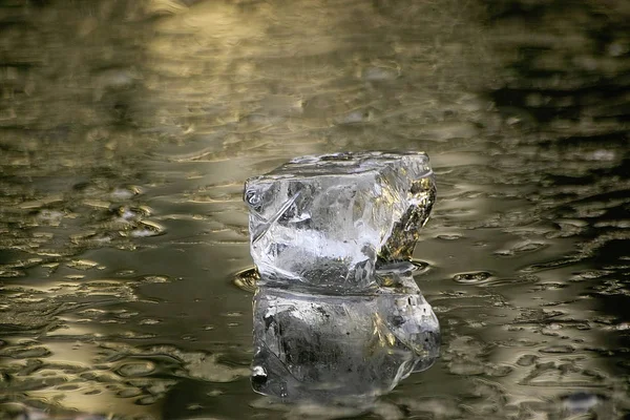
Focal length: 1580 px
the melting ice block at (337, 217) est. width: 120 mm
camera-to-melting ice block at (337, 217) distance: 987 mm
